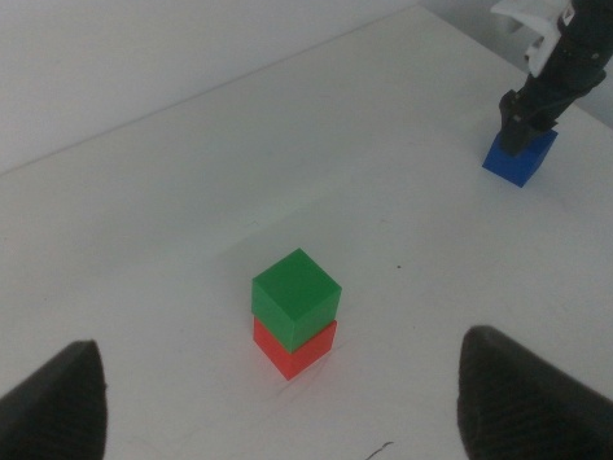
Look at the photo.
Operator: Check if point x=150, y=371 is closer to camera than the blue cube at x=522, y=158.
Robot: Yes.
Operator: Point x=424, y=185 closer than the red cube at x=298, y=355?
Robot: No.
Operator: From the camera's point of view, how much farther is point x=44, y=307 than point x=595, y=415?
Robot: Around 46.1 centimetres deeper.
Operator: What distance separates point x=223, y=433 from the camera?
Robot: About 47.7 centimetres from the camera.
